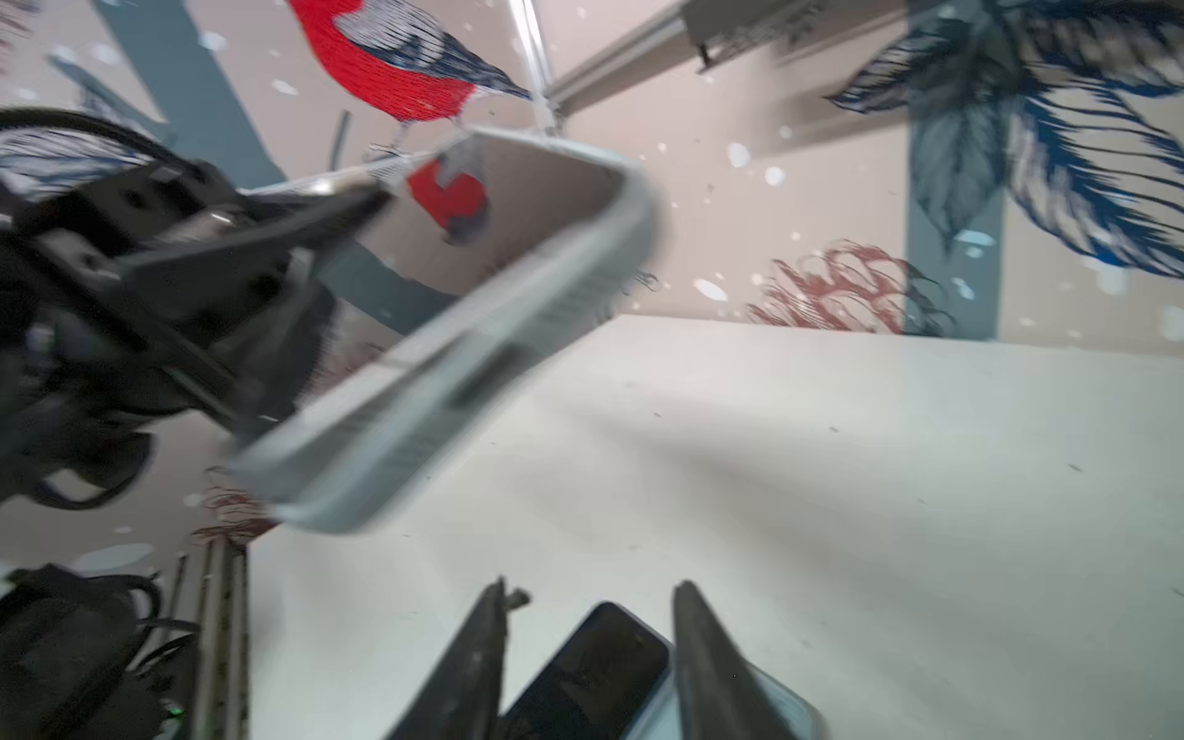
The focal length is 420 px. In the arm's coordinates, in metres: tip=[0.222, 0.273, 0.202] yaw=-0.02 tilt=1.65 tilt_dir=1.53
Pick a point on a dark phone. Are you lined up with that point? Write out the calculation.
Dark phone: at (596, 666)
Where the gripper would land if it went straight down: below the image
Offset right in the image ≈ -0.043 m
Offset up in the image ≈ 0.114 m
Image right, in the arm's axes = (cos(yaw), sin(yaw)) = (cos(-0.02), sin(-0.02)) = (1.000, -0.020)
Image up, in the arm's axes = (-sin(yaw), cos(yaw)) = (0.020, 1.000)
Move = offset right × image right + offset up × image up = -0.043 × (1.000, -0.020) + 0.114 × (0.020, 1.000) = (-0.041, 0.115) m
New position = tip + move = (0.222, 0.273) + (-0.041, 0.115) = (0.181, 0.388) m
Distance to move = √((-0.041)² + 0.115²) = 0.122 m
Lined up (within 0.02 m)? 0.122 ≥ 0.02, so no
